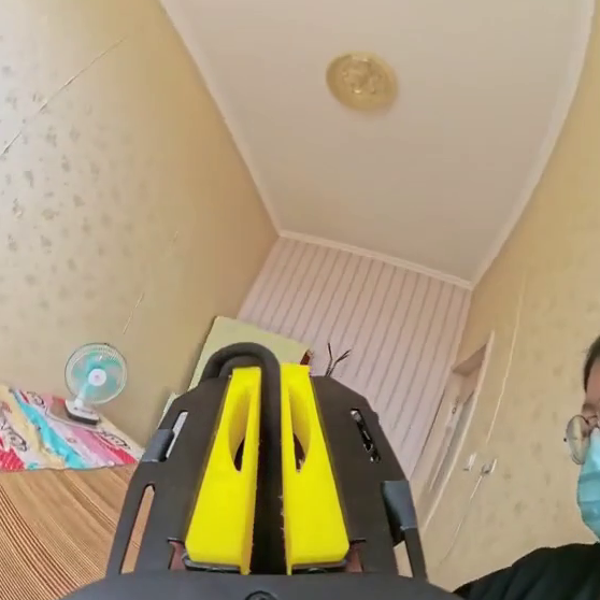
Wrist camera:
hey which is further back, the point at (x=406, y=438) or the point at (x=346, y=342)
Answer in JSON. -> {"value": "point at (x=346, y=342)"}
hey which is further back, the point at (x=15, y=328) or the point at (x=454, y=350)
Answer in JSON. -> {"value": "point at (x=454, y=350)"}
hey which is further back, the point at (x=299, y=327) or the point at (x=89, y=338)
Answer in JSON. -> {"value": "point at (x=299, y=327)"}
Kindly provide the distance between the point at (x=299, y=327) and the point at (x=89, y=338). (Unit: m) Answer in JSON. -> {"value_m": 2.44}
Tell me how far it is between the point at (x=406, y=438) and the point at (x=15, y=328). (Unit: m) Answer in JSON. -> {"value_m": 3.89}
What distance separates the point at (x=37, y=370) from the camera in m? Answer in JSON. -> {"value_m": 1.69}
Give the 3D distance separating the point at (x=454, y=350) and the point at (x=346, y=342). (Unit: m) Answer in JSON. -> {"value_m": 1.35}
